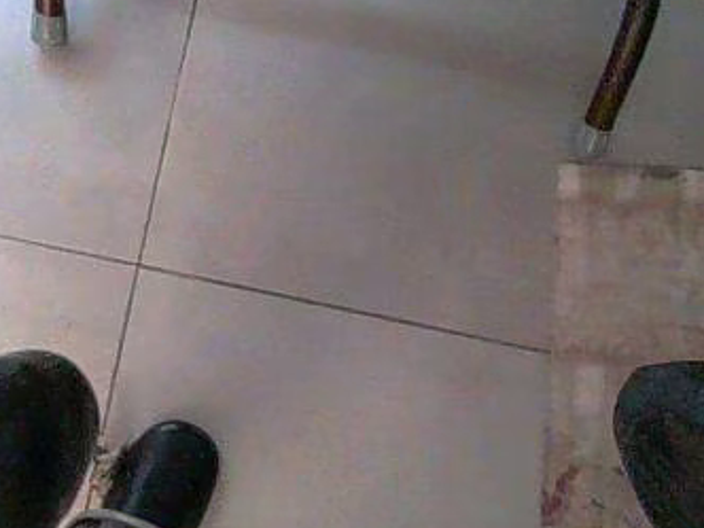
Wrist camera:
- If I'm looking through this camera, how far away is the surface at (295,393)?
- 64.6 cm
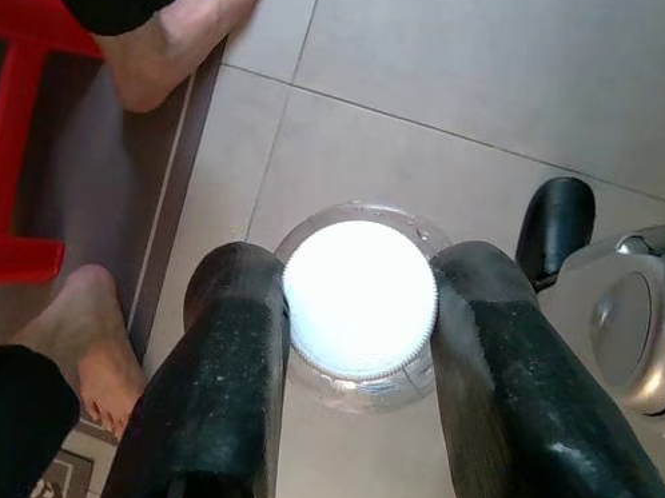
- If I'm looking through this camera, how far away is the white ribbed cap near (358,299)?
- 9.1 cm
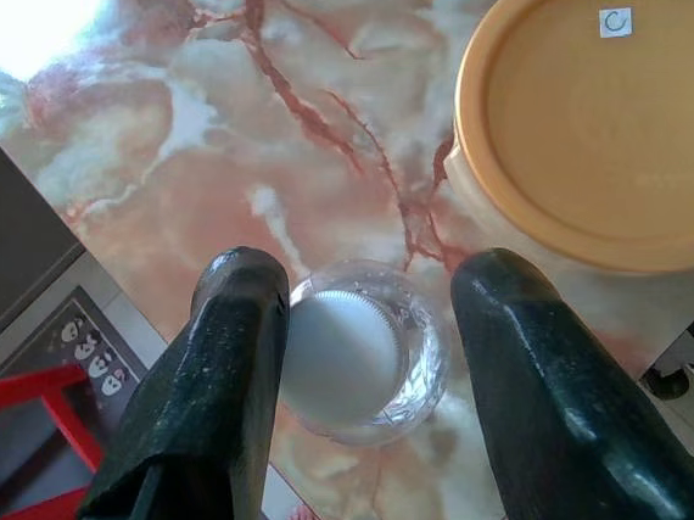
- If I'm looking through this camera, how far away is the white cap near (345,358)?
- 9.6 cm
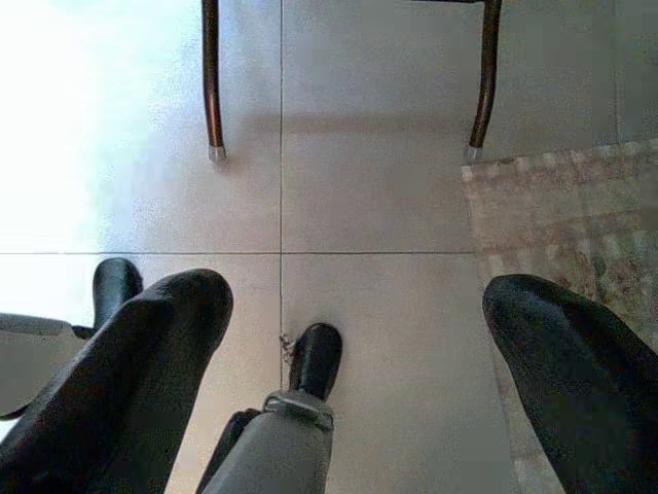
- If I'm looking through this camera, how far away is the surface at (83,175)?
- 64.9 cm
